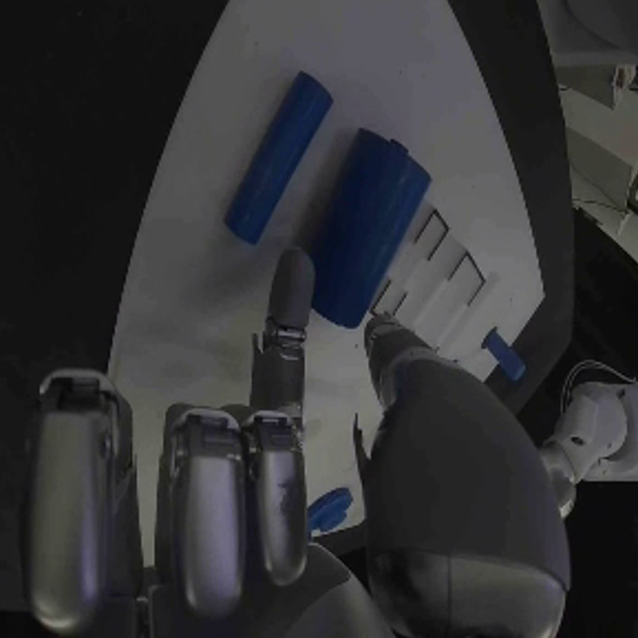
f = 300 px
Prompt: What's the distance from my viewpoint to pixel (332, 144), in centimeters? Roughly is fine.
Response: 12 cm

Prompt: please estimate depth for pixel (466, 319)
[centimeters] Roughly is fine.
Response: 23 cm

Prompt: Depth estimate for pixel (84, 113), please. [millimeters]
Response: 72 mm

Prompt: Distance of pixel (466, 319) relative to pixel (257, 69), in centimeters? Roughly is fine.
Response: 21 cm

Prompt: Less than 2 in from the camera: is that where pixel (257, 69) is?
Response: no

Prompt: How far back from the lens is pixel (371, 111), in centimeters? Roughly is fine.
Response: 12 cm

